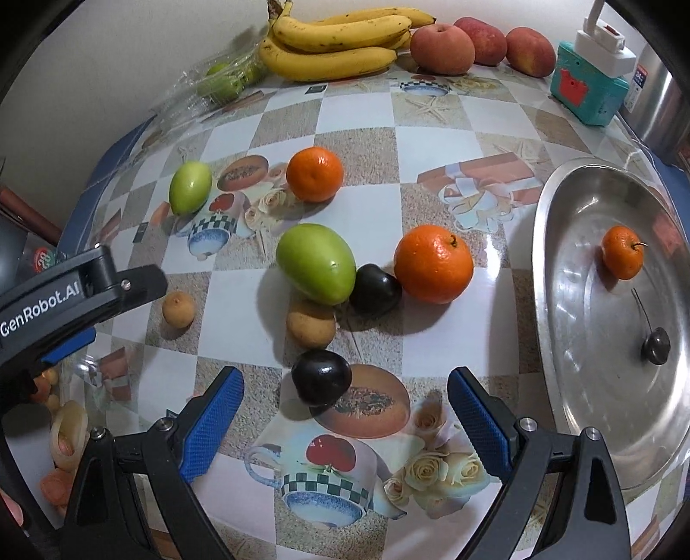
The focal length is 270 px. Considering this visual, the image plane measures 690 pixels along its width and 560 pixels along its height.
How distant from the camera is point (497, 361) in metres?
0.122

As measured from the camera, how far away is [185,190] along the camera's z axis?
173 mm

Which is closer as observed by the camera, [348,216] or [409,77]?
[348,216]

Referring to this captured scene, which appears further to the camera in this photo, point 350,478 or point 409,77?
point 409,77

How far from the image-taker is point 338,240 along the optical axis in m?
0.125

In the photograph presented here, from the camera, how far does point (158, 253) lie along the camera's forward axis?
0.653 feet

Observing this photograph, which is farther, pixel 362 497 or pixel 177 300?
pixel 177 300

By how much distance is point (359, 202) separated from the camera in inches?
6.57

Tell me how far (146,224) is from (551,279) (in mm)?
354

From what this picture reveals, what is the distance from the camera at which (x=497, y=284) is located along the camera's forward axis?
0.134 m

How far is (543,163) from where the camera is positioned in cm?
14.7

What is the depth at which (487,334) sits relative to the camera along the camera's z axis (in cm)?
12.7

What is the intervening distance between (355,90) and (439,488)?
1.077 feet

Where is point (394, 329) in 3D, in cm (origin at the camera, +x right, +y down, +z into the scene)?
(2.7, 1.8, 13.9)

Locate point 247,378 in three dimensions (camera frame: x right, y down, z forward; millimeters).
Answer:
(-58, 50, 147)

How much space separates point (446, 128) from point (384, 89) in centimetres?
8.5

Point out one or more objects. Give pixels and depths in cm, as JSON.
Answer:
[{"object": "small tan fruit", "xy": [312, 323], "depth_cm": 12.5}, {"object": "green mango", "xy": [317, 264], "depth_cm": 11.6}, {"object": "desk", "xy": [431, 345], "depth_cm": 13.3}, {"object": "steel tray", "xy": [556, 345], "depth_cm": 11.3}]

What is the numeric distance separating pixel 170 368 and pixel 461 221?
225mm
